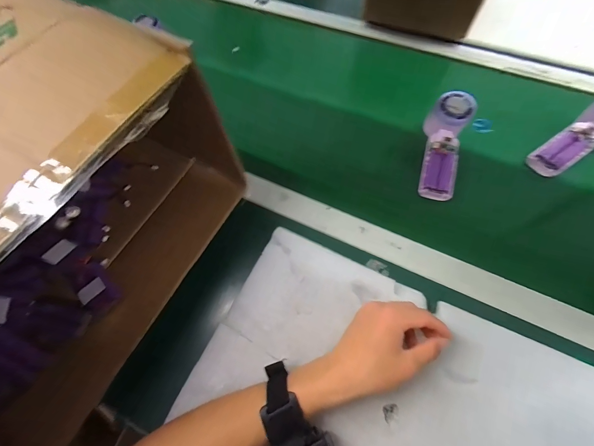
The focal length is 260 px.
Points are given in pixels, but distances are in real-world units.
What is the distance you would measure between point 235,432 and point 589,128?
0.609 m

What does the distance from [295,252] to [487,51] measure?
0.567 meters

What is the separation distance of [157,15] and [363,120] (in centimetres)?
114.4

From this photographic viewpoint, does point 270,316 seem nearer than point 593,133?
Yes

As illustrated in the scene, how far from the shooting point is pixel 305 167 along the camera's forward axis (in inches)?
22.62

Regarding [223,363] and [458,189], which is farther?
[458,189]

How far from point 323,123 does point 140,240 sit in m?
0.410

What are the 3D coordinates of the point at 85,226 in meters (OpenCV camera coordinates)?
(-0.287, 0.004, 0.360)

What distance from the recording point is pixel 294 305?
0.331 metres

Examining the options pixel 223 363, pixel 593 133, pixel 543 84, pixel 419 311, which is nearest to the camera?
pixel 419 311

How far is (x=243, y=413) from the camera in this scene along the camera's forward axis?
24.6 centimetres

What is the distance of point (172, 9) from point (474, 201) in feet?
4.619

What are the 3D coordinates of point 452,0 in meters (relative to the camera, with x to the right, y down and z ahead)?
(0.287, -0.410, 0.487)

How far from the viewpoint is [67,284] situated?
1.095 ft

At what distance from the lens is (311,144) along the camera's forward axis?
1.856ft

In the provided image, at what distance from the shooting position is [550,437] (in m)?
0.266

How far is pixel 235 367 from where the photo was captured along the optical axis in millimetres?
303

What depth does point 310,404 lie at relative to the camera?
0.240 metres

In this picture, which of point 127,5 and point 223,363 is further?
point 127,5

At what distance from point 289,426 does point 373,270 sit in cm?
19.4

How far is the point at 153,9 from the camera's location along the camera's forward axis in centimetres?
111.3

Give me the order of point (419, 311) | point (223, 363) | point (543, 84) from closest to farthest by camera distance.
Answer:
point (419, 311) → point (223, 363) → point (543, 84)

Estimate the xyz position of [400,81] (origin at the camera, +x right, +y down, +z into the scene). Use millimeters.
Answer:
(226, -310, 579)
